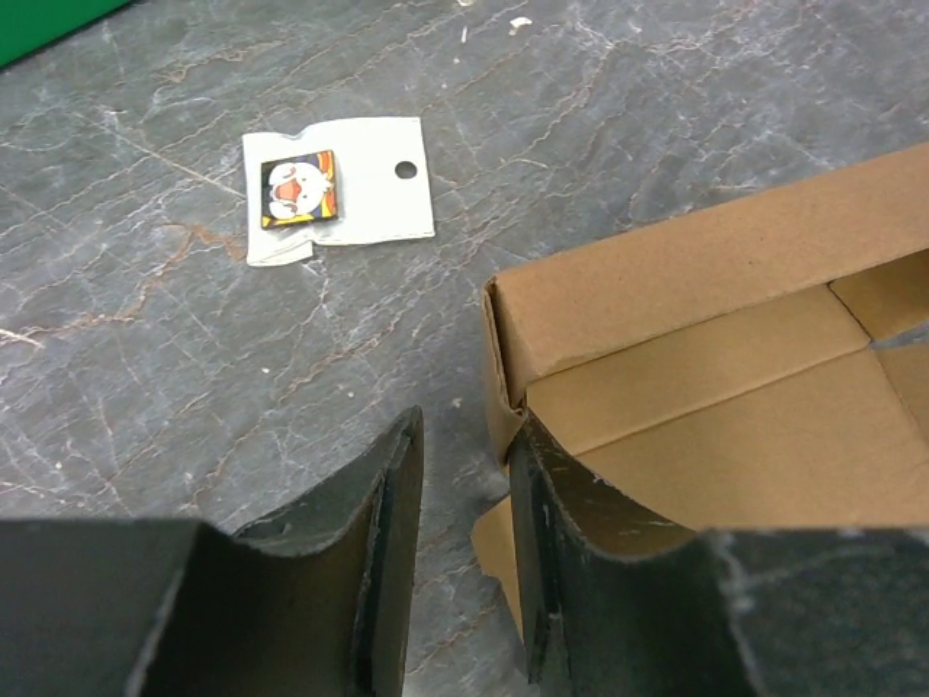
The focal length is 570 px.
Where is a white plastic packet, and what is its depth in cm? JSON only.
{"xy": [343, 182], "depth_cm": 19.5}
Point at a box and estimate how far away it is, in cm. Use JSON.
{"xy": [714, 356], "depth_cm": 18.2}
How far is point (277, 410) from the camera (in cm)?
18.0
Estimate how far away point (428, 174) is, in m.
0.205
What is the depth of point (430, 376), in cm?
18.4
